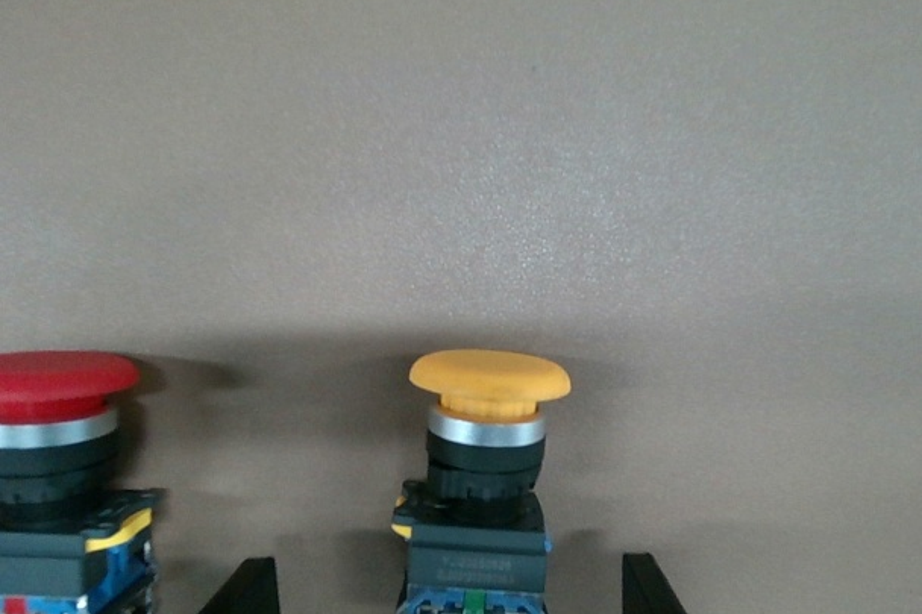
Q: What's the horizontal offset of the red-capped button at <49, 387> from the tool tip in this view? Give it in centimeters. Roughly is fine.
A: 9 cm to the left
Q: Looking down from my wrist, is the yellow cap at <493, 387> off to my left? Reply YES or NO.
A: NO
